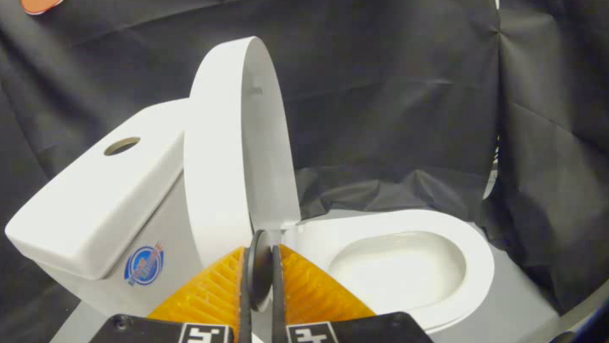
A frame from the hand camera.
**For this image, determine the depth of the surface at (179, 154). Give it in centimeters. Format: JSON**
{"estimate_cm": 28.9}

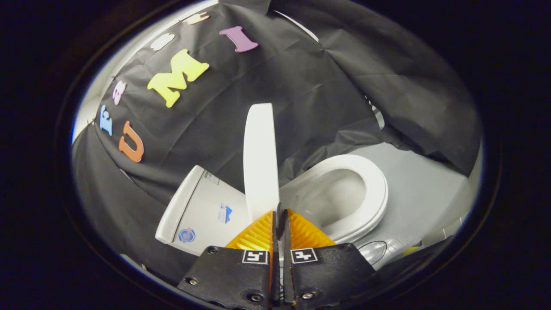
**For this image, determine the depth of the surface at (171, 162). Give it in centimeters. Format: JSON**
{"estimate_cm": 81.5}

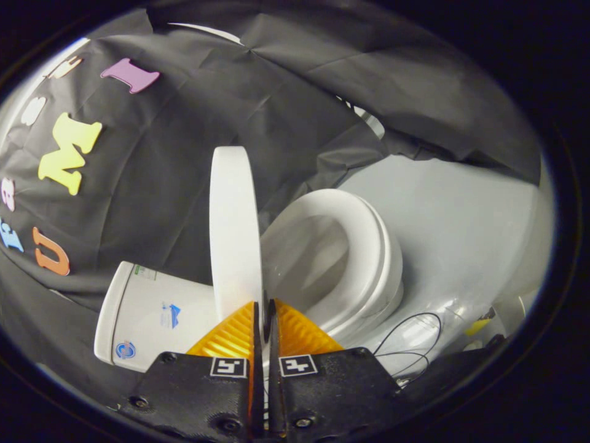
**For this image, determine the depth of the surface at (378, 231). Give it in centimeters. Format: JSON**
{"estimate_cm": 28.0}

